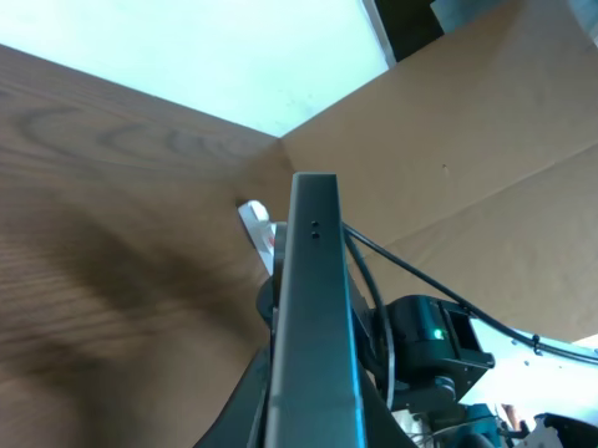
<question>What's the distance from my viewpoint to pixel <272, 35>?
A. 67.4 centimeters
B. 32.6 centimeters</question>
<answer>A</answer>
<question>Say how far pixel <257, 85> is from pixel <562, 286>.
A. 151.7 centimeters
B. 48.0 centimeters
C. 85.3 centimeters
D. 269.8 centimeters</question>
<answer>C</answer>
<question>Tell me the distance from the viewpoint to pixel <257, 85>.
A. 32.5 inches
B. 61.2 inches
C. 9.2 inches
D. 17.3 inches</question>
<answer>A</answer>
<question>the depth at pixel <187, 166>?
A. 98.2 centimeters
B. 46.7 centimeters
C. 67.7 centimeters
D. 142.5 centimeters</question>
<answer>C</answer>
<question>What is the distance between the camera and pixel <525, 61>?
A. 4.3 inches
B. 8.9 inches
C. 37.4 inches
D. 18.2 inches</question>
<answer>C</answer>
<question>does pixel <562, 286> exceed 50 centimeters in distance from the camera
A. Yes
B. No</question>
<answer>A</answer>
